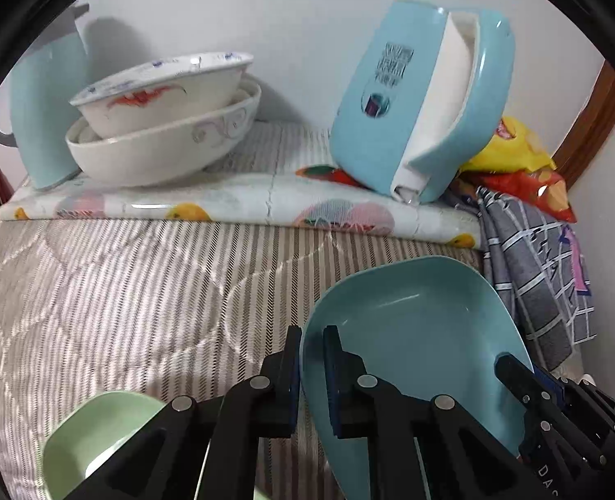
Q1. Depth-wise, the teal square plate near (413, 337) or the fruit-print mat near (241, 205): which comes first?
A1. The teal square plate.

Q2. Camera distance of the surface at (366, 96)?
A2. Approx. 18.9 centimeters.

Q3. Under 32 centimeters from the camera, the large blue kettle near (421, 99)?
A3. Yes.

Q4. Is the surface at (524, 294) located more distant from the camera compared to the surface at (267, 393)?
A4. Yes.

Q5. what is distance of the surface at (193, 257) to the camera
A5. Approx. 17.4 centimeters.

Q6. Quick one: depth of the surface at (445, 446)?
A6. Approx. 4.5 centimeters.

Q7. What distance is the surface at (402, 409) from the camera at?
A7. Approx. 6.1 centimeters.

